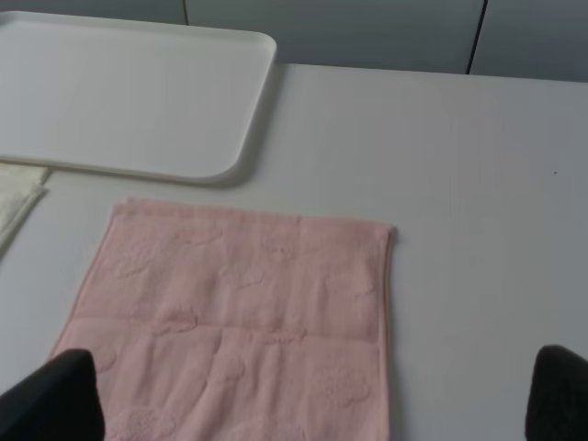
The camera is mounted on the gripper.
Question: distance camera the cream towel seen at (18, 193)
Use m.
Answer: 0.511 m

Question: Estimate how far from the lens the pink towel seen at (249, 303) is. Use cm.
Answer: 42.7 cm

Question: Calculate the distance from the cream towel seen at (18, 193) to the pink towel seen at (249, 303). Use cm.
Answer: 24.9 cm

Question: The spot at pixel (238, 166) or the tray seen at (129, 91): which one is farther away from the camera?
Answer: the tray seen at (129, 91)

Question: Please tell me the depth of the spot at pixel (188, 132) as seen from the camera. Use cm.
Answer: 57.0 cm

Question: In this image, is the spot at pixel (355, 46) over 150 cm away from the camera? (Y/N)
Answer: N

